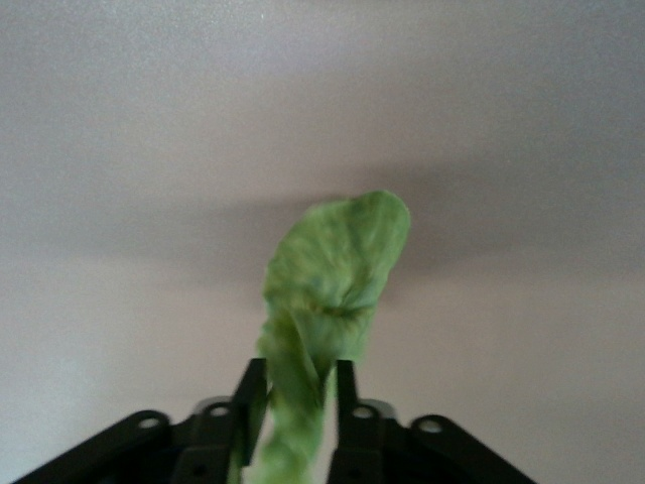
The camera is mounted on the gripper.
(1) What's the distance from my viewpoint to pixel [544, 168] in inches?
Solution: Pixel [544, 168] sits about 7.6 inches away.
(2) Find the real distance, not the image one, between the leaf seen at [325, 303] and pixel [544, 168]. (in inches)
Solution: 5.1 inches or so.
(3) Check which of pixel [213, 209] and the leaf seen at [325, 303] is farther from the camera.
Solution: Pixel [213, 209], by depth.
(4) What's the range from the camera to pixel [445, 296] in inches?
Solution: Looks like 9.8 inches.
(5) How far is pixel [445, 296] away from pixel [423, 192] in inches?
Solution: Looks like 3.1 inches.
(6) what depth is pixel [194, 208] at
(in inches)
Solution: Roughly 8.7 inches from the viewpoint.
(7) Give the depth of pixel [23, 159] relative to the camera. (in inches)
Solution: That's 8.2 inches.
